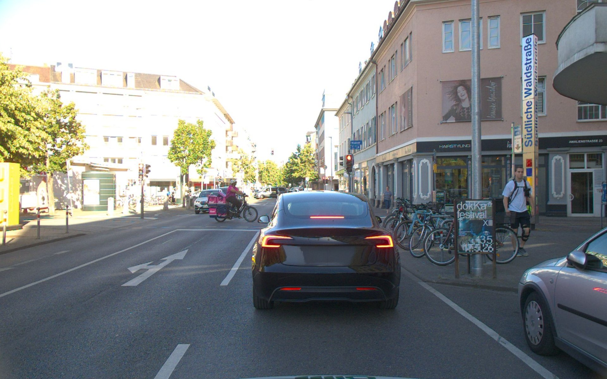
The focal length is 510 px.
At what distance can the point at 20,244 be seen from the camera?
15056 mm

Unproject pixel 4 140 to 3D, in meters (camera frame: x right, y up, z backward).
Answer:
(-12.12, 1.75, -20.33)

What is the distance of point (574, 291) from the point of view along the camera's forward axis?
13.5ft

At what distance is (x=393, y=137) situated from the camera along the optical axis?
33833 mm

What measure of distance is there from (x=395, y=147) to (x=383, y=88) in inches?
281

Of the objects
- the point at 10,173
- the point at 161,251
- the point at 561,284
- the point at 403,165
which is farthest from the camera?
the point at 403,165

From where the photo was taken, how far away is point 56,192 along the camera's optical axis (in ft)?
131

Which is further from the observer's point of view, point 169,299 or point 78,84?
point 78,84

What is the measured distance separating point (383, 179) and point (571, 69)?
27.3 metres

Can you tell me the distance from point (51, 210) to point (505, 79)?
2856 cm

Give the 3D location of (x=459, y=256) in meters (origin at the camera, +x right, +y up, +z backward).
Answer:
(2.92, -1.30, -9.91)

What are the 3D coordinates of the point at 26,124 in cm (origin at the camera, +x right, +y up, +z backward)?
(-1178, 248, -2131)

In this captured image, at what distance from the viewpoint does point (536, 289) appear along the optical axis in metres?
5.06

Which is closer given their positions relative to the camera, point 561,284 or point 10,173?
point 561,284

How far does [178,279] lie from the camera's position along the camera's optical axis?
8.59m

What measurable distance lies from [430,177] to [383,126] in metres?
11.6

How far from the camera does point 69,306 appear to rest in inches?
267

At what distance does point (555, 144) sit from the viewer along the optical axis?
82.7 ft

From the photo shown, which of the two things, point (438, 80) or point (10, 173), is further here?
point (438, 80)

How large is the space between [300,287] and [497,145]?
74.8 feet

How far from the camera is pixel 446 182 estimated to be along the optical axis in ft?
107

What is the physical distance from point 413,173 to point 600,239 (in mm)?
23989

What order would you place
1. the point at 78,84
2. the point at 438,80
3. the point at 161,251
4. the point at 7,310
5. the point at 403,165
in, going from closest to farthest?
the point at 7,310, the point at 161,251, the point at 438,80, the point at 403,165, the point at 78,84
